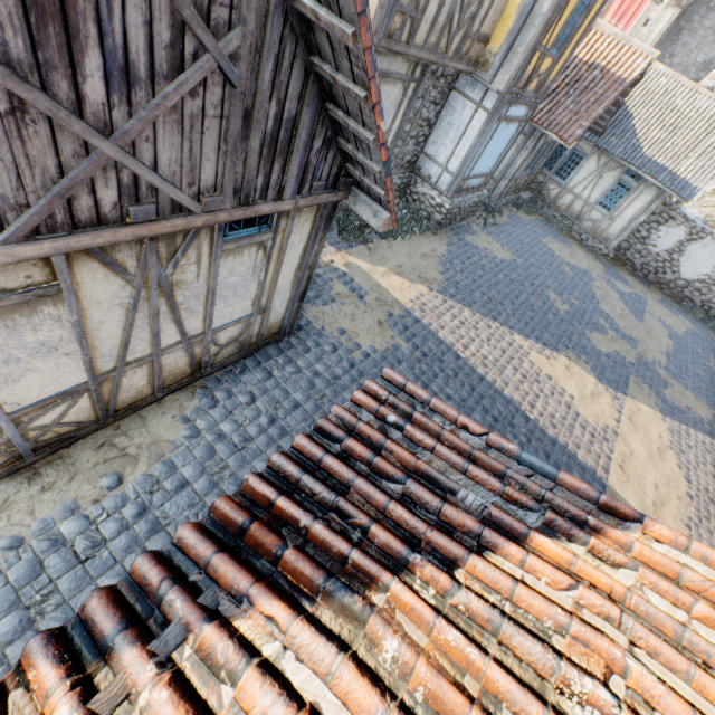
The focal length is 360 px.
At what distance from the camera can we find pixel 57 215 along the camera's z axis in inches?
90.6

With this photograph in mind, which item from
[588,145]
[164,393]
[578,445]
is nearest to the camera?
[164,393]

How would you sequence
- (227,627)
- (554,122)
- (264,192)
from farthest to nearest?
(554,122) → (264,192) → (227,627)

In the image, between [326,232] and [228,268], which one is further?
[326,232]

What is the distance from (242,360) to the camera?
6.07 meters

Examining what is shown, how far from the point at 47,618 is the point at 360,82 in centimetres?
549

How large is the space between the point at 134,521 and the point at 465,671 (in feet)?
13.6

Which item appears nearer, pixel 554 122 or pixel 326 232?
pixel 326 232

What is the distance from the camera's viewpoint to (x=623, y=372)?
429 inches

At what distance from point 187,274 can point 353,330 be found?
4120mm

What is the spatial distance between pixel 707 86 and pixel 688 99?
33465mm

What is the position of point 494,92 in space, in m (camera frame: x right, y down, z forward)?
(3.67, -7.12, 9.59)

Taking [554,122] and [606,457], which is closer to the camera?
[606,457]

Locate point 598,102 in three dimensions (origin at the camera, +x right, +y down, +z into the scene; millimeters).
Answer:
(8434, -8943, 12523)

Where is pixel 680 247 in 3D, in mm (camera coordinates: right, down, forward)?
(14729, -5012, 16281)

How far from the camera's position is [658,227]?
53.1ft

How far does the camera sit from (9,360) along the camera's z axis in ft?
10.0

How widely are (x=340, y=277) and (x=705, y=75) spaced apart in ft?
170

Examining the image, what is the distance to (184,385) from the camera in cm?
534

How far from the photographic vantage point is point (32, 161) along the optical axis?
2020mm

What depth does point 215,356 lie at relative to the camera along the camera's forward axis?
548cm

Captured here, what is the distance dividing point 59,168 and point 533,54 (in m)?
11.2

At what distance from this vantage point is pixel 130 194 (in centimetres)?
255
